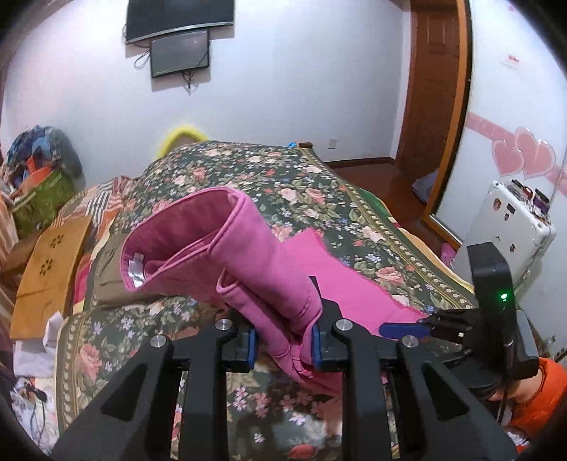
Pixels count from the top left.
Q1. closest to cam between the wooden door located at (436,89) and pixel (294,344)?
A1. pixel (294,344)

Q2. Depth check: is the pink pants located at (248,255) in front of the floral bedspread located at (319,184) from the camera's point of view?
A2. yes

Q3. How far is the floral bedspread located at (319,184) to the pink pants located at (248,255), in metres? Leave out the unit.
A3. 0.503

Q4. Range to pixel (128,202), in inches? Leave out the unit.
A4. 23.4

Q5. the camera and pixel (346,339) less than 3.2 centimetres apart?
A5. no

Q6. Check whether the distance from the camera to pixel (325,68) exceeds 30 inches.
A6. yes

